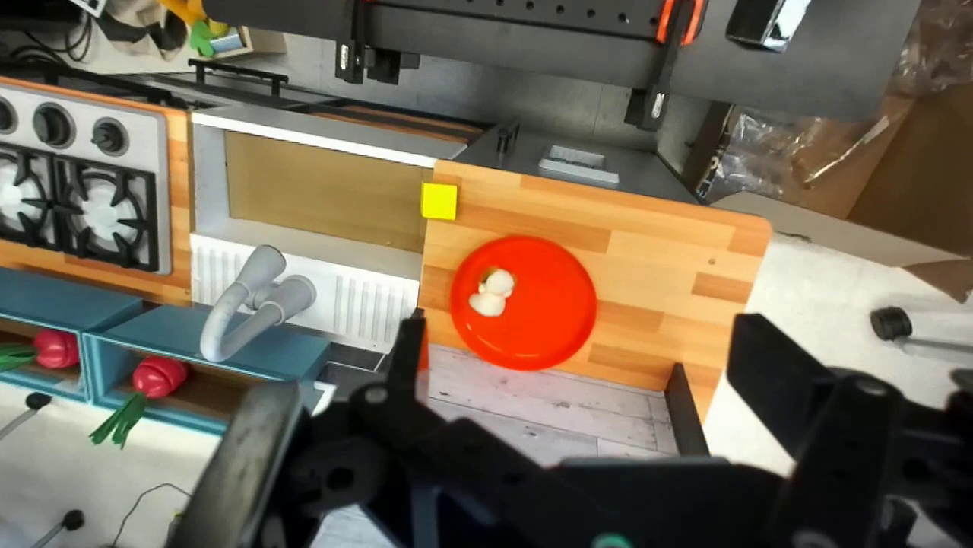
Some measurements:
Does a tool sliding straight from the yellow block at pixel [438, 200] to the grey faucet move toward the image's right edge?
No
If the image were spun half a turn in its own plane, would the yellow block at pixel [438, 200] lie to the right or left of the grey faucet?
Left
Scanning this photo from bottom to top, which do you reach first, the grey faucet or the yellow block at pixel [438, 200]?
The grey faucet
